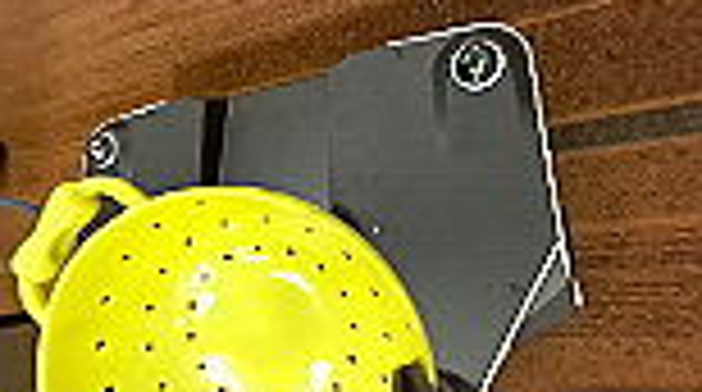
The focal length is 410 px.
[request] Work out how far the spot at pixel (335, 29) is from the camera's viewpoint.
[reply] roughly 65.6 cm
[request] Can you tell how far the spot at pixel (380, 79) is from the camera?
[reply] roughly 48.4 cm
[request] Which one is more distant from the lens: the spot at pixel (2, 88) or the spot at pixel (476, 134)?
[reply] the spot at pixel (2, 88)
